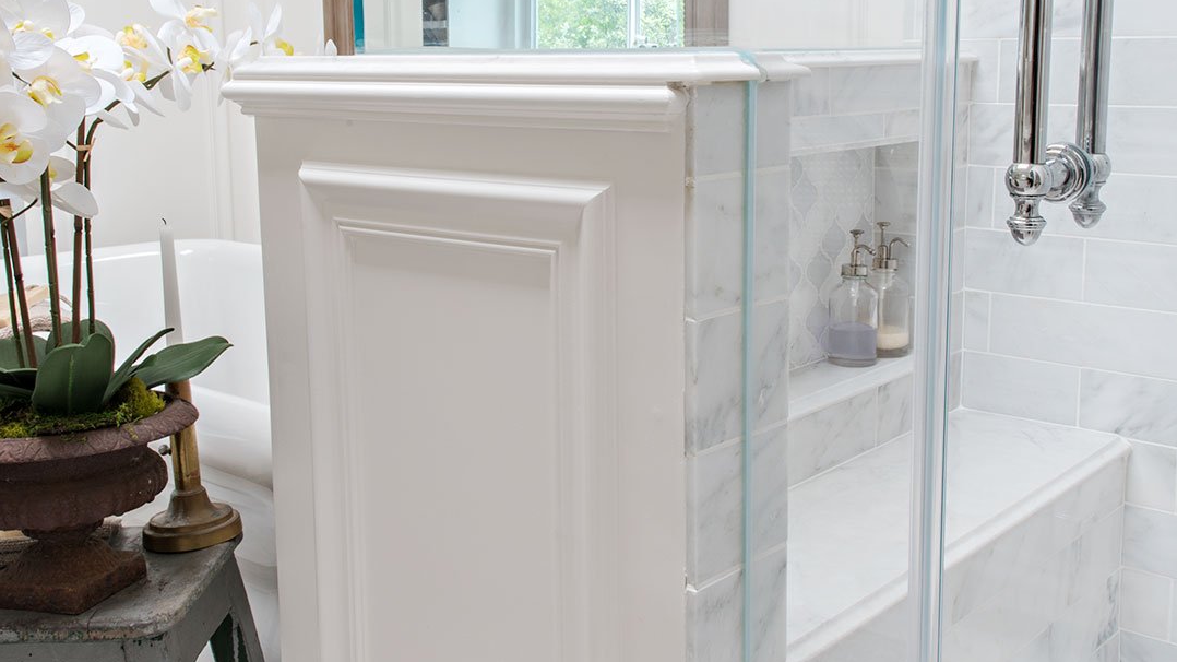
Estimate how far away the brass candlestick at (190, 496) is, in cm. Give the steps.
Edges: (171, 384), (208, 548)
Actual span ≈ 18.4 cm
Apparent span = √((208 - 171)² + (548 - 384)²) = 168 px
Focal length ≈ 1300 px
Depth = focal length × actual span / apparent span = 1300 × 18.4 / 168 = 142.4 cm
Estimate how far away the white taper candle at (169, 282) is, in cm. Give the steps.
Edges: (165, 224), (174, 340)
Actual span ≈ 12.8 cm
Apparent span = √((174 - 165)² + (340 - 224)²) = 116 px
Depth = focal length × actual span / apparent span = 1300 × 12.8 / 116 = 143.4 cm
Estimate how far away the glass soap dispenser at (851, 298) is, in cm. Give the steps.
Edges: (854, 229), (851, 367)
Actual span ≈ 10.4 cm
Apparent span = √((854 - 851)² + (367 - 229)²) = 138 px
Depth = focal length × actual span / apparent span = 1300 × 10.4 / 138 = 98.0 cm
